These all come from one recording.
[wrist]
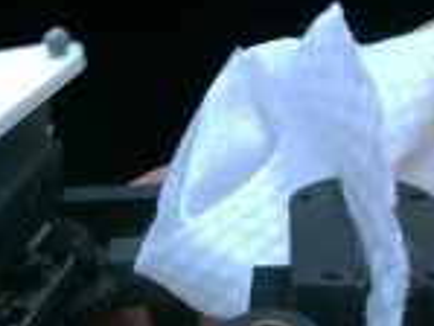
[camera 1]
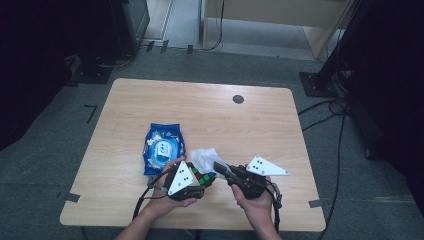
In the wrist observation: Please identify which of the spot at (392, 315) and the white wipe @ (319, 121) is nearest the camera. the spot at (392, 315)
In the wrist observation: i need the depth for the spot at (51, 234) 7.2 in
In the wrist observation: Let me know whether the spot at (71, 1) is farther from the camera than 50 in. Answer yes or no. no
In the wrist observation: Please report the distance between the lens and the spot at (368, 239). 3.3 in
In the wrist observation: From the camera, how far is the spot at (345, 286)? 2.9 in
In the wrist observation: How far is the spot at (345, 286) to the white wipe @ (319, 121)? 1.5 in
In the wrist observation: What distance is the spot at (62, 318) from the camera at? 6.8 in
